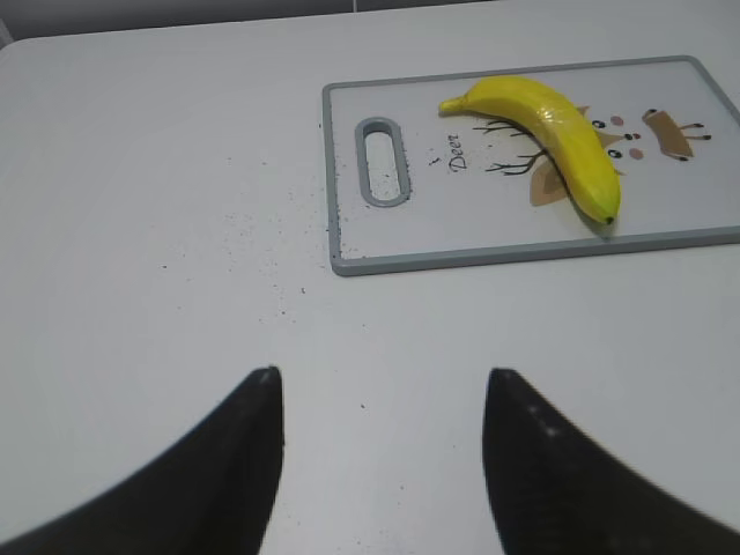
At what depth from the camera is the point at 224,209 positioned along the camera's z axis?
0.47m

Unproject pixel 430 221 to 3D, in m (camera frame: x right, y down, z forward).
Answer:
(0.044, -0.030, 0.438)

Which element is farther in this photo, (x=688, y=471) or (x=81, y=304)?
(x=81, y=304)

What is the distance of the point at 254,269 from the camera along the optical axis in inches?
16.69

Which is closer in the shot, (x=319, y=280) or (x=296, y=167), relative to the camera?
(x=319, y=280)

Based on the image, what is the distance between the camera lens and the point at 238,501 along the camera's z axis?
0.09 metres

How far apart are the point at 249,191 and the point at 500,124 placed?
22.7cm

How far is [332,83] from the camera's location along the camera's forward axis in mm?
557

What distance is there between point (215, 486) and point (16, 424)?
1.161 ft

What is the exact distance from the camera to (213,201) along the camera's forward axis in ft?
1.55

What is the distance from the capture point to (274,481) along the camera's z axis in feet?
0.37

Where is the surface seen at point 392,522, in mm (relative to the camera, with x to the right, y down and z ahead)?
(10, 141, 308)

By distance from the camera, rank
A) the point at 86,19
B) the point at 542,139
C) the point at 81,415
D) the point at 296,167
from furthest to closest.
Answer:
the point at 86,19 → the point at 296,167 → the point at 542,139 → the point at 81,415

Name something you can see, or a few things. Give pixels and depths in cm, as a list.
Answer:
- board [463,249]: 41.8 cm

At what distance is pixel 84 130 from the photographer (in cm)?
54.7

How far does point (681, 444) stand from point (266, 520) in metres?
0.29

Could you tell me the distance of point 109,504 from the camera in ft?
0.23

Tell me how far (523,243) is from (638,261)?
8.0 centimetres
